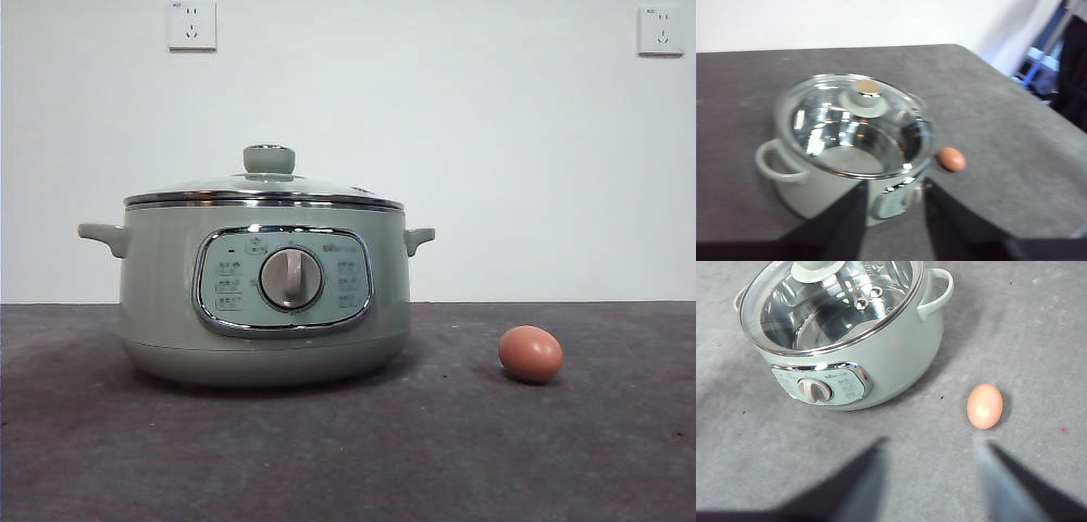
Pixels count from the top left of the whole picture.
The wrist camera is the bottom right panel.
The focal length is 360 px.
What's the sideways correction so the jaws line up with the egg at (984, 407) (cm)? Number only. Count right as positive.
5.5
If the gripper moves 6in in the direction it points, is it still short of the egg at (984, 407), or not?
yes
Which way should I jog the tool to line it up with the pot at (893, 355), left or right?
left
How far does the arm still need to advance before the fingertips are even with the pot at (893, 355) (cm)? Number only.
28.8
